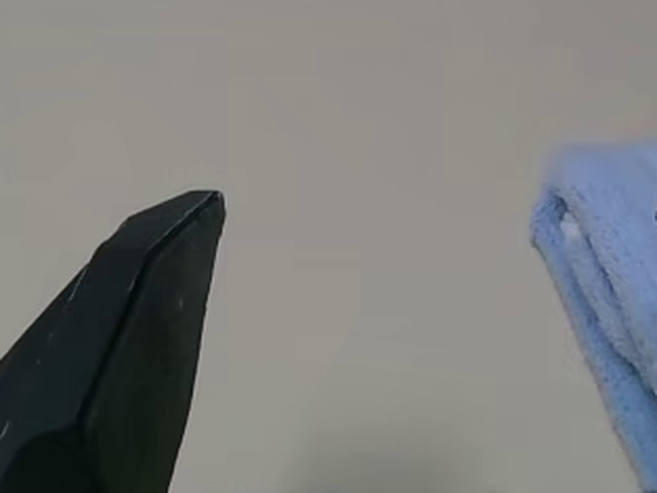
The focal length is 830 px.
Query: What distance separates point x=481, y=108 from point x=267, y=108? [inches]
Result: It's about 3.5 inches.
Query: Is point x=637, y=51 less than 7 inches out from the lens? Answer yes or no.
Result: no
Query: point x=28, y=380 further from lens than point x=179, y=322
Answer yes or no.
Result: no
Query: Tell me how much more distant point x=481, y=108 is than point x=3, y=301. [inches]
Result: 2.9 inches.
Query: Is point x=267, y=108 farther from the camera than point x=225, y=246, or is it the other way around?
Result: Point x=267, y=108 is further away.
